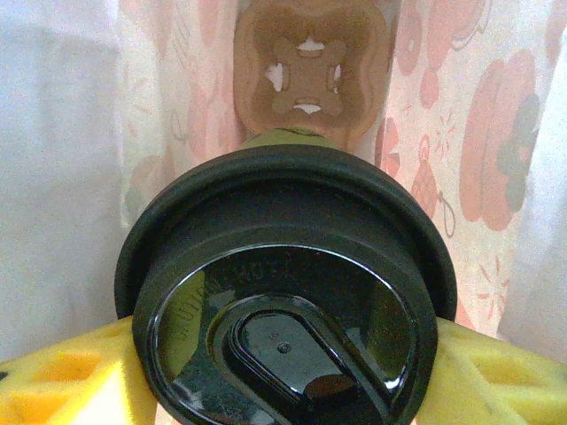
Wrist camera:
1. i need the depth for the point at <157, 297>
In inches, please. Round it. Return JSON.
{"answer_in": 3}
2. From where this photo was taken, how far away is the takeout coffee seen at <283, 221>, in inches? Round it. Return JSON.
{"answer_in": 3}
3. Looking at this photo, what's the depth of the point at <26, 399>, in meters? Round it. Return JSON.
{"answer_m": 0.06}
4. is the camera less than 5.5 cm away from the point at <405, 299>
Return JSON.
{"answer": false}
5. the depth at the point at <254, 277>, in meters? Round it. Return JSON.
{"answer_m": 0.07}
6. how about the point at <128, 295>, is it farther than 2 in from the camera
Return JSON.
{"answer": true}
